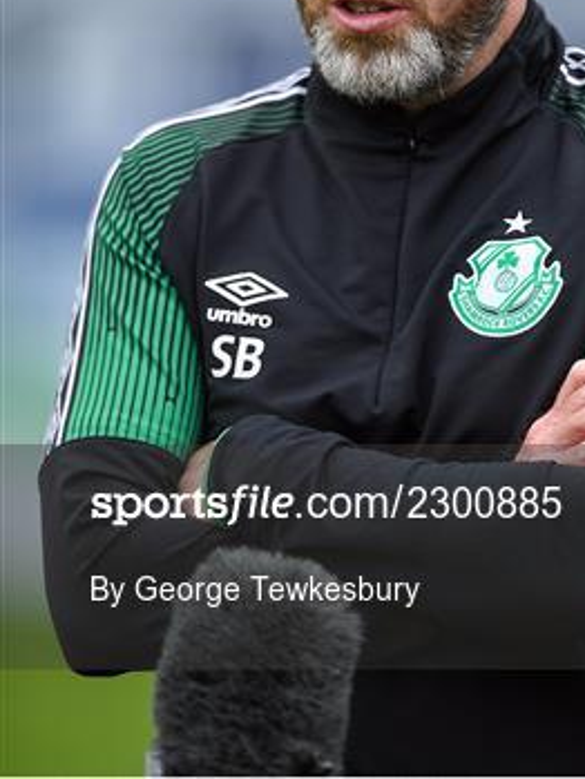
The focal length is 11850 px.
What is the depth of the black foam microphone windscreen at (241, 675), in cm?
786.7
